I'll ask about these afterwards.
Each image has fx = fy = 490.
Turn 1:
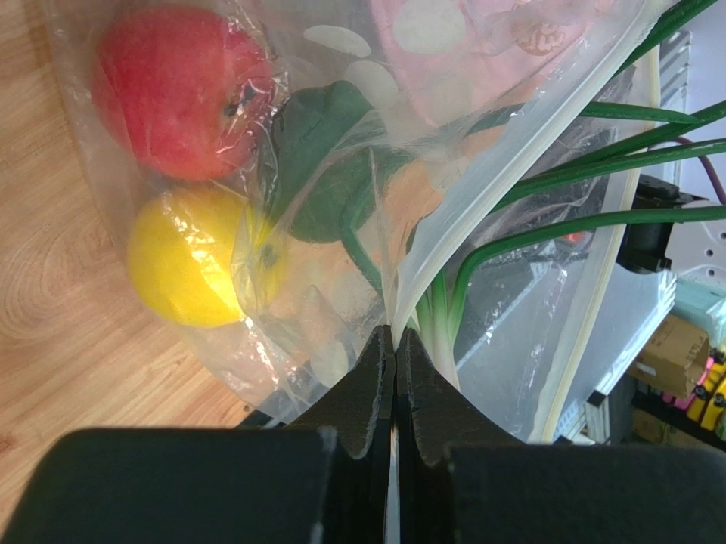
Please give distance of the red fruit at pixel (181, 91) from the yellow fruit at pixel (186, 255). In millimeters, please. approx. 78 mm
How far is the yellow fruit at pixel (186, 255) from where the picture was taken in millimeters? approx. 252 mm
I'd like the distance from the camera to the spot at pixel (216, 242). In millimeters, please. approx. 254 mm
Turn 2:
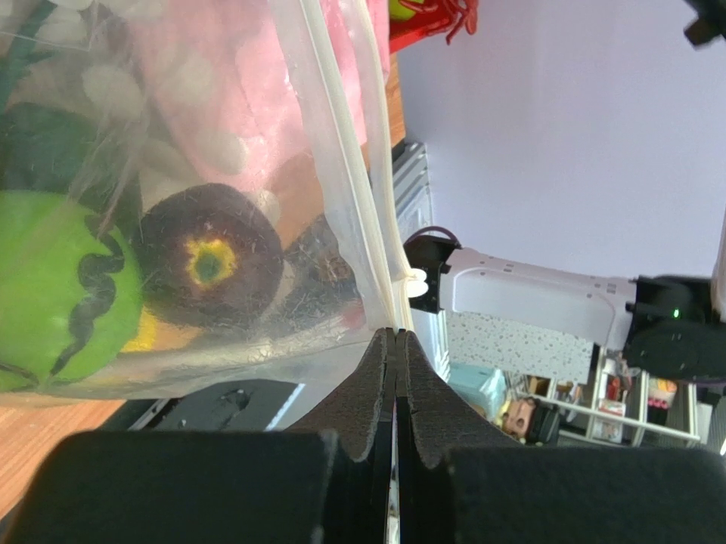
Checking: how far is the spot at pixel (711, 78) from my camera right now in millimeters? approx. 581 mm
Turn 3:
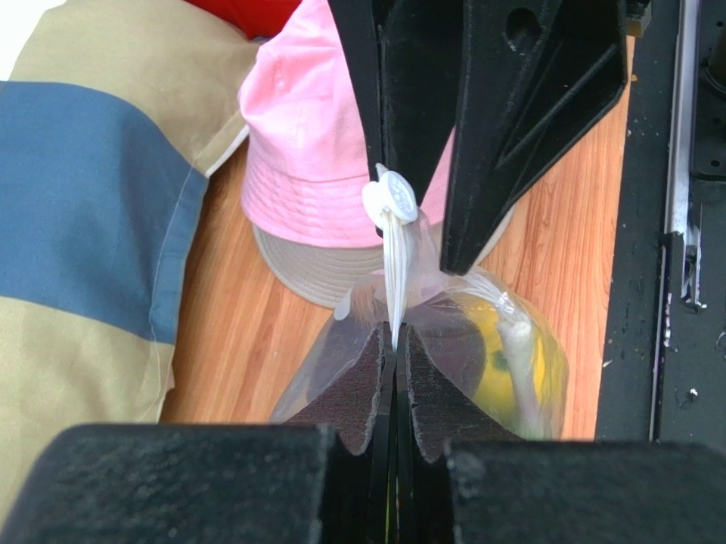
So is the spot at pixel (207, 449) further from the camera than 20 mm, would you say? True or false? true
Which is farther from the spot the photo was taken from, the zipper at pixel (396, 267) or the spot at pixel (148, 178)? the spot at pixel (148, 178)
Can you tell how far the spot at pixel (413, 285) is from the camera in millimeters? approx. 156 mm
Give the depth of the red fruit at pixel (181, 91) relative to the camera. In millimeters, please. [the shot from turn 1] approx. 227 mm
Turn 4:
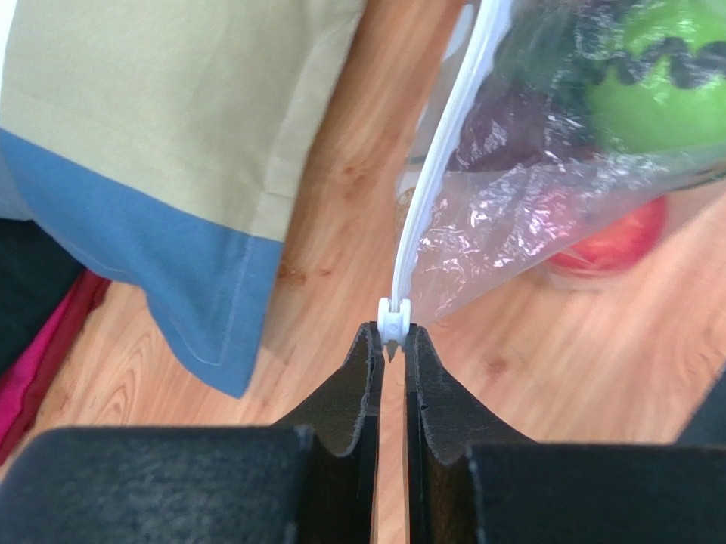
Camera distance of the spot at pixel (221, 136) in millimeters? approx. 288 mm
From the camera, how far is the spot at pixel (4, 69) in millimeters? approx. 274 mm
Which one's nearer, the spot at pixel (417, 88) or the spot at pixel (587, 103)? the spot at pixel (587, 103)
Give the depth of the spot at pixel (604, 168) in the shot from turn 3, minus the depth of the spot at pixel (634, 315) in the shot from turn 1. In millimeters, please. -469 mm
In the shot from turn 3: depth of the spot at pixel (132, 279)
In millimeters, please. approx. 367 mm
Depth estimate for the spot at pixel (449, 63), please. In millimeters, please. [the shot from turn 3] approx. 150 mm
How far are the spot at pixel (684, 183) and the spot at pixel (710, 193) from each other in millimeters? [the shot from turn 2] approx. 38 mm
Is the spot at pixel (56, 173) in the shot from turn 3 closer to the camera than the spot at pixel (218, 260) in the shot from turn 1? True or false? false
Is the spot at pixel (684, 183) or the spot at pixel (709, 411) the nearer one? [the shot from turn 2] the spot at pixel (684, 183)
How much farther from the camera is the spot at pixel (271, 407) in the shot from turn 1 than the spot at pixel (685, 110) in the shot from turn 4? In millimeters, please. 213 mm
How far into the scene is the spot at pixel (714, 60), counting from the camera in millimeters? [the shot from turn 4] approx. 172 mm
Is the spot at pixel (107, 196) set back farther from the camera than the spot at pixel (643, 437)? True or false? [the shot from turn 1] false
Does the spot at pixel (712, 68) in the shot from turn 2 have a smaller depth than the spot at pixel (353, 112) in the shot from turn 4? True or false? false
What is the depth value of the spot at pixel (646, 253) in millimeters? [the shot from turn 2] approx. 750 mm
